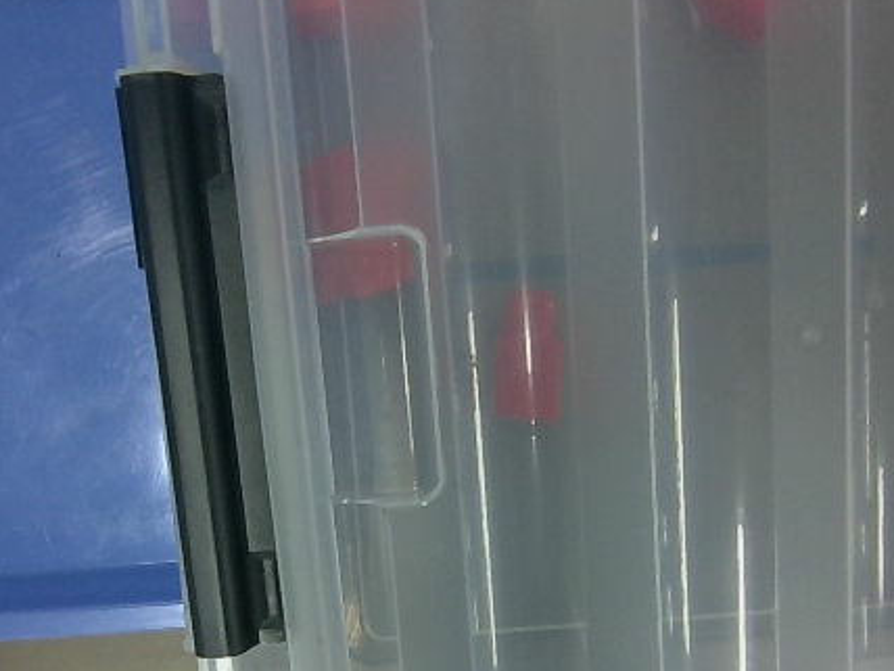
1. need width of the latch
Give it in inches. A rough figure will do. Just the number.
1
2. How far does the latch extend at its longest? Give it in inches. A rough figure will do. Just the number.
7
